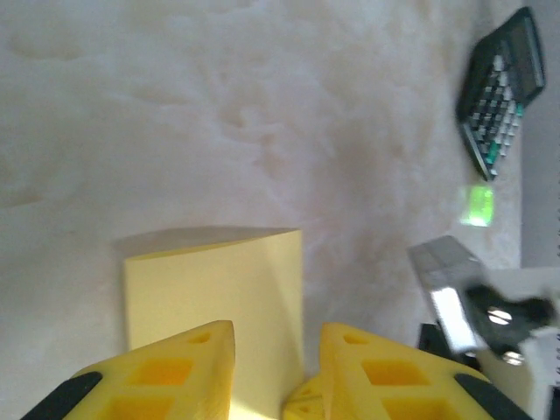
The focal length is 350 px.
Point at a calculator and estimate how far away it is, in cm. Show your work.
Location: (502, 88)
Opposite edges: (466, 147), (534, 21)
Apparent size = √((534 − 466)² + (147 − 21)²) = 143 px
Real size ≈ 15.0 cm
Depth = focal length × real size ÷ apparent size = 350 × 15.0 ÷ 143 = 36.7 cm
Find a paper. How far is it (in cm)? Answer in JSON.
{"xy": [210, 280], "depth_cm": 15.0}
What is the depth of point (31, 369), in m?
0.106
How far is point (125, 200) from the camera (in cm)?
12.4
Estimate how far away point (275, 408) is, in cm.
17.9
